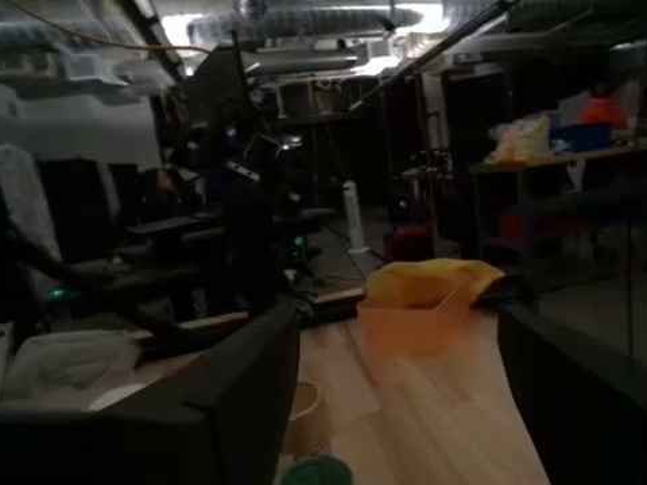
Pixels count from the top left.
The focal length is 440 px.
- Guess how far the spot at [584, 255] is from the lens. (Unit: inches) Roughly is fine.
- Measured from the camera, the spot at [584, 255] is 132 in away.
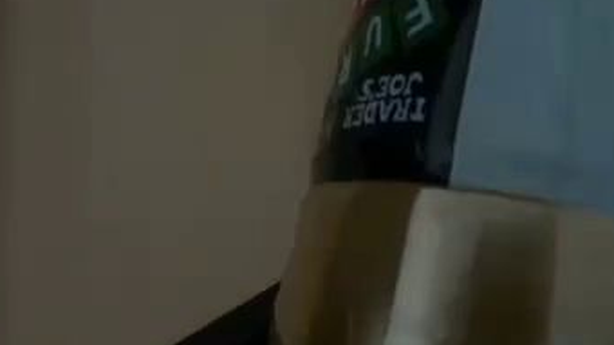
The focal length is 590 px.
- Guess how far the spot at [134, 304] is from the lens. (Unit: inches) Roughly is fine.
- Measured from the camera, the spot at [134, 304] is 6 in away.
